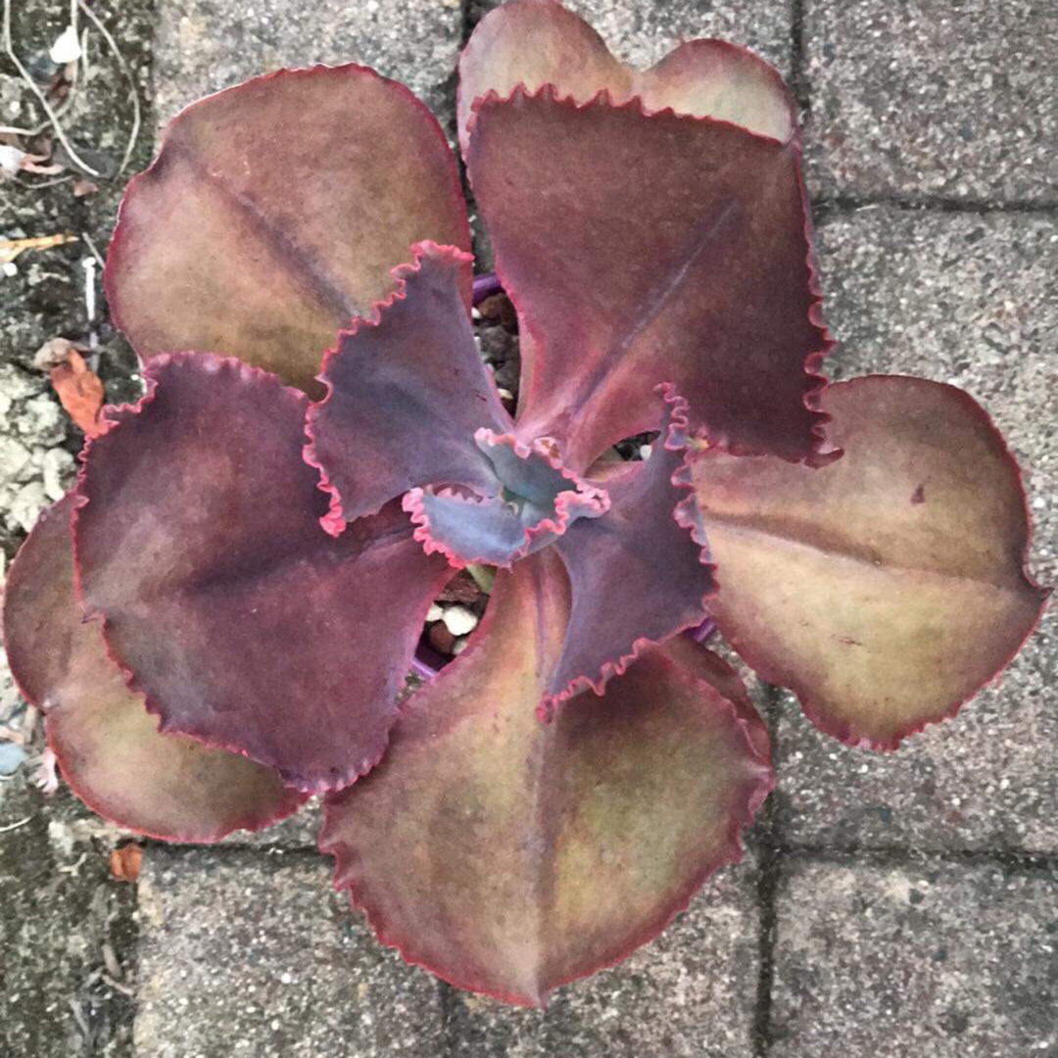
Input: Bigger object, the purple leaf at pixel (247, 576) or the brown fallen leaf at pixel (78, 391)? answer pls
Output: The purple leaf.
Input: Does the reddish leaf at pixel (543, 805) have a width larger than 4.6 cm?
Output: Yes.
Input: What's the grasp width for the brown fallen leaf at pixel (78, 391)? Measure in centimetres.
Output: 1.5 cm.
Input: Work out how far the purple leaf at pixel (247, 576) is from the camera's viewpoint. Measure in centimetres.
Output: 44.5 cm.
Input: Sanity check: how long is the central rosette core really? Measure in centimetres.
Output: 4.8 cm.
